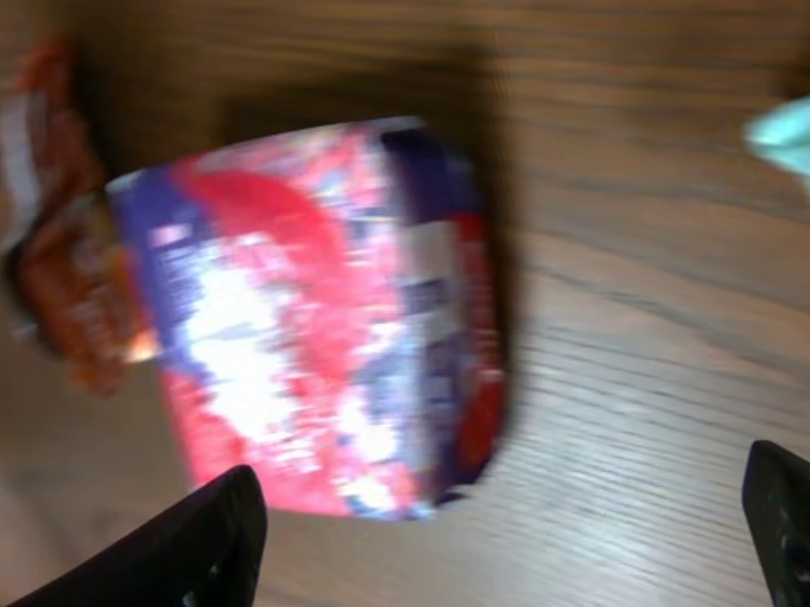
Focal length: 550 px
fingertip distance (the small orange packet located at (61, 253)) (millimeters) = 239
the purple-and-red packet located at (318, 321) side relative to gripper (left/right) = left
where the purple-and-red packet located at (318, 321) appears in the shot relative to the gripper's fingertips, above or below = above
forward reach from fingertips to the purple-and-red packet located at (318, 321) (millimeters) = 71
